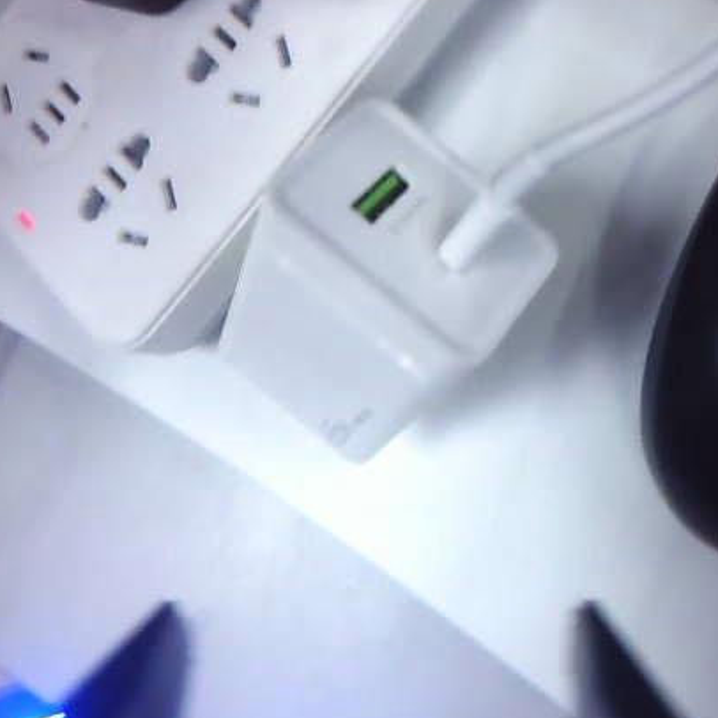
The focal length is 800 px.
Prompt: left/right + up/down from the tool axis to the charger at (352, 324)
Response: left: 0.9 cm; up: 1.1 cm

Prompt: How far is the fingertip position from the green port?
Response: 7.0 cm

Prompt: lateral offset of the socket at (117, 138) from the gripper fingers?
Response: left: 7.5 cm

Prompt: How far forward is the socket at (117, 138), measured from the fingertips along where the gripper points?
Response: 12.3 cm

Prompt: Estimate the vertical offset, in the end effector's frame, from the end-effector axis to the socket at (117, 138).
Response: up: 1.4 cm

